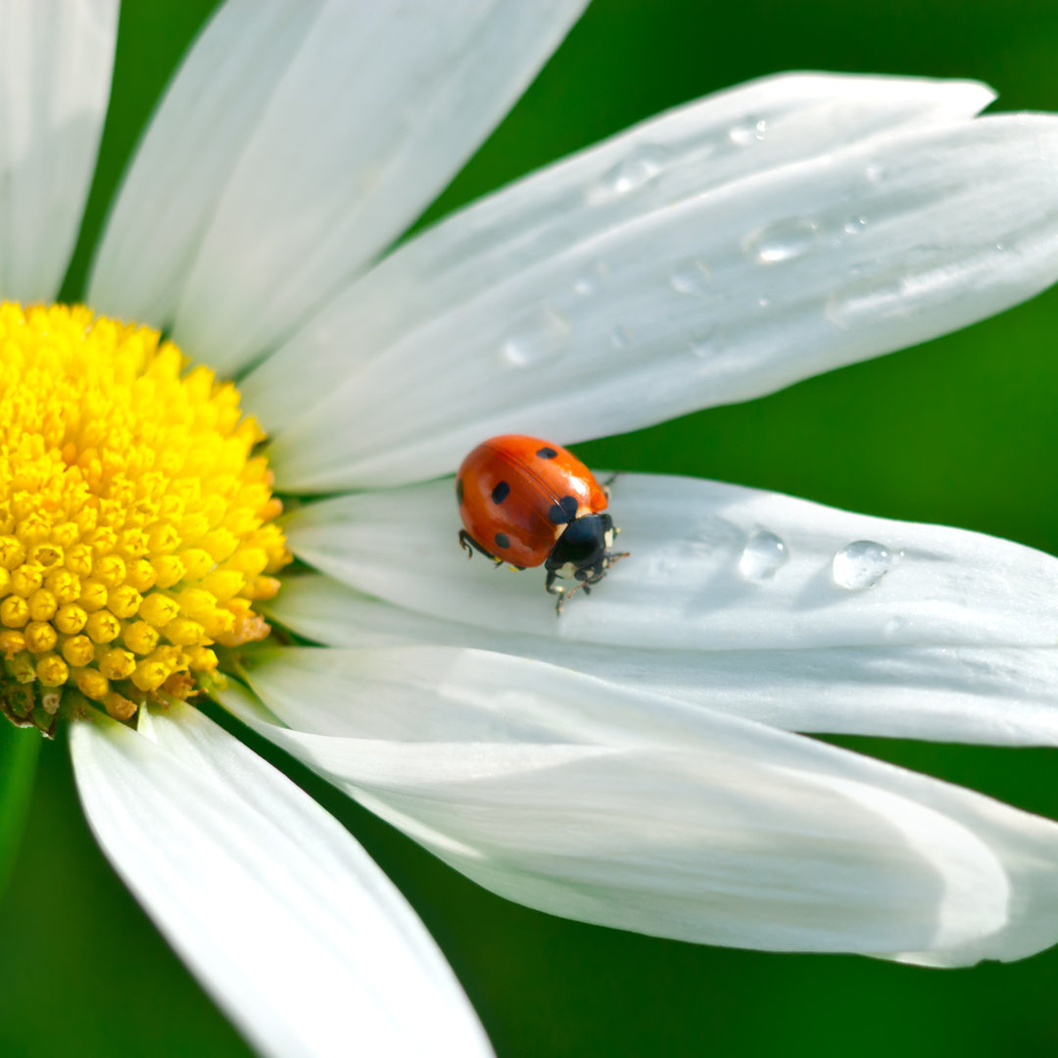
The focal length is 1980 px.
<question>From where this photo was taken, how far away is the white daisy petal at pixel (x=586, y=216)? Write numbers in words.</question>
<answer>seven centimetres</answer>
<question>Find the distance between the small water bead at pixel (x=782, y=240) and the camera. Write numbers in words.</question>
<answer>seven centimetres</answer>
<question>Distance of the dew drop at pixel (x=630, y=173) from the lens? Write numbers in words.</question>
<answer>seven centimetres</answer>
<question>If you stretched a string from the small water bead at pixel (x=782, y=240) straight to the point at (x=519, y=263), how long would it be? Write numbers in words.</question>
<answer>one centimetre</answer>
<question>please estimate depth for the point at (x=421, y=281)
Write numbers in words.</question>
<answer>seven centimetres</answer>
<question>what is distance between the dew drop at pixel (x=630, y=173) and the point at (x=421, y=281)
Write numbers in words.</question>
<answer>one centimetre</answer>
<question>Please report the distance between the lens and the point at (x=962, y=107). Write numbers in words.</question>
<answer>seven centimetres</answer>
